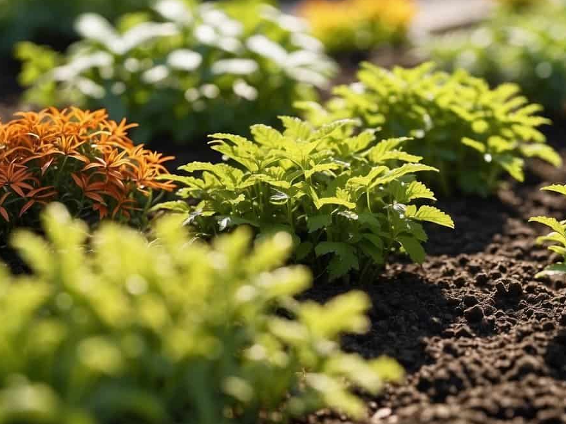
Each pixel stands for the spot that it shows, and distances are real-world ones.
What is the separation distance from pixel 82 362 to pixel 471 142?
93.0 inches

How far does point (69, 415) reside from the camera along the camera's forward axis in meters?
1.83

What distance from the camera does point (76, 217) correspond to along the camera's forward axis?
347cm

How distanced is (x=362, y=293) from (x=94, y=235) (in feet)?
3.59

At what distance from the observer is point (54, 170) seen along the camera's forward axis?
11.3 ft

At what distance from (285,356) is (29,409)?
2.50 ft

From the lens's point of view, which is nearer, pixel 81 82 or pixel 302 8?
pixel 81 82

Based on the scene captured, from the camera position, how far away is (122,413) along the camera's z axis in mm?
2067

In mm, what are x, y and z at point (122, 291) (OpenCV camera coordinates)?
(-418, 207, 2188)

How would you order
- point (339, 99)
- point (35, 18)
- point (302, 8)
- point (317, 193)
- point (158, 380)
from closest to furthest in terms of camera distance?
point (158, 380), point (317, 193), point (339, 99), point (35, 18), point (302, 8)

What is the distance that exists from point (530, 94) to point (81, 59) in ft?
9.85

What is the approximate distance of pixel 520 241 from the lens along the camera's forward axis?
150 inches

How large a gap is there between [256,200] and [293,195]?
214 mm

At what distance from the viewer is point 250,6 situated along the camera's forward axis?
197 inches

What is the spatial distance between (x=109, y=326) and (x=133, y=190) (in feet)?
4.82

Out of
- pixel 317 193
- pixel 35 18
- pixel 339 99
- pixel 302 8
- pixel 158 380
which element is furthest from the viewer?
pixel 302 8

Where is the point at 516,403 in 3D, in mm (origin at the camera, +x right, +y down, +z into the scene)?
(715, 589, 2532)

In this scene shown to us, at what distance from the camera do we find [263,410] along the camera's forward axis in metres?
2.39

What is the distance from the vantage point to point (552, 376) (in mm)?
2689

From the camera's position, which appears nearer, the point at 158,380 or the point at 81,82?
the point at 158,380

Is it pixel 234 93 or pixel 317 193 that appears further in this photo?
pixel 234 93

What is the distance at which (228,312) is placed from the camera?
2.19 m

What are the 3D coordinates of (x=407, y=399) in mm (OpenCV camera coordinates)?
(393, 593, 2623)
